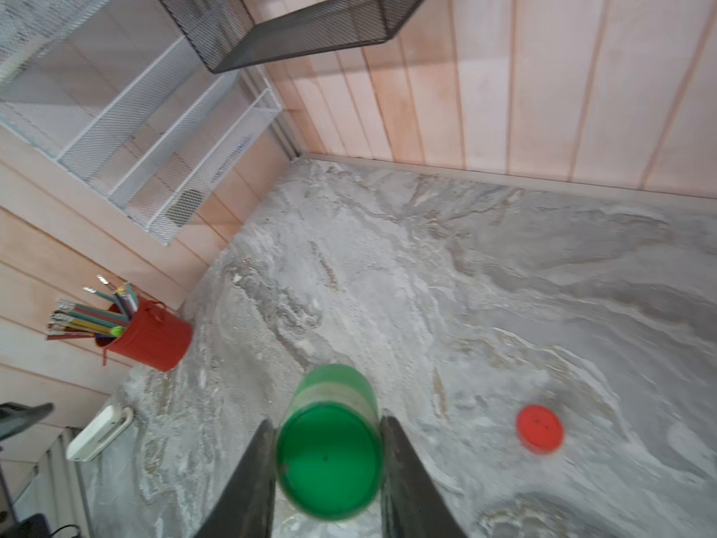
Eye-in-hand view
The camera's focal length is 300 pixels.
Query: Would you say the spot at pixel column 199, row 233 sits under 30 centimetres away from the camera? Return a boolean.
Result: false
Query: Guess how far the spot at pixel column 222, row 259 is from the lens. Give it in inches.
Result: 24.8 inches
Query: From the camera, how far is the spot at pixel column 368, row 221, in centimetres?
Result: 51.7 centimetres
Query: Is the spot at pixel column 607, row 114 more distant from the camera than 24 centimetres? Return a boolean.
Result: true
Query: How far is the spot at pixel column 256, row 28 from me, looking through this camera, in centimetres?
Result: 43.9 centimetres
